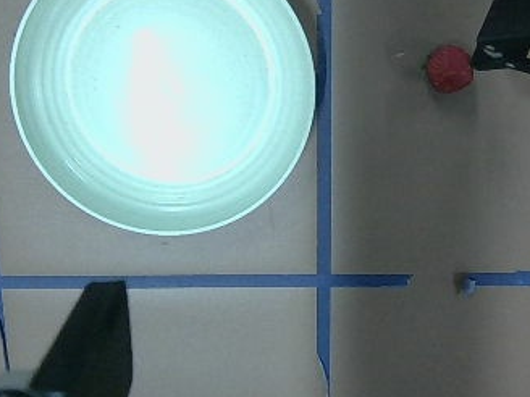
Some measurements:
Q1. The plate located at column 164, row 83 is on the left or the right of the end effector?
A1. Left

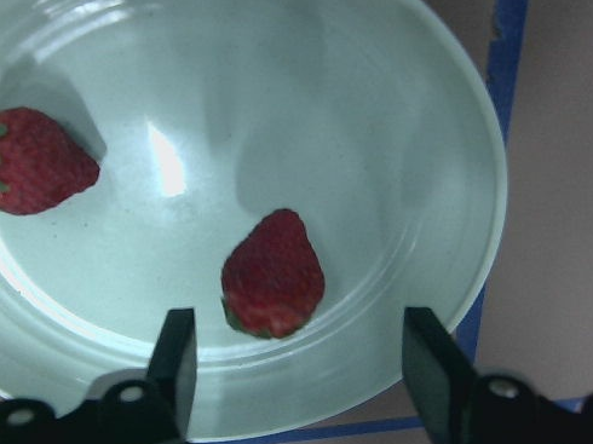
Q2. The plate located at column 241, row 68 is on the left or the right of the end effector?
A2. Left

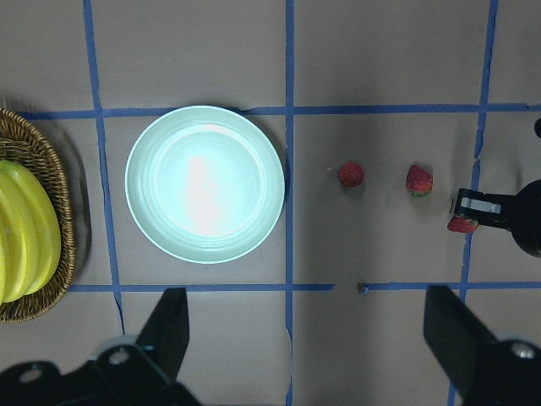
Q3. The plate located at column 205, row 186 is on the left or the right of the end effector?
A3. Left

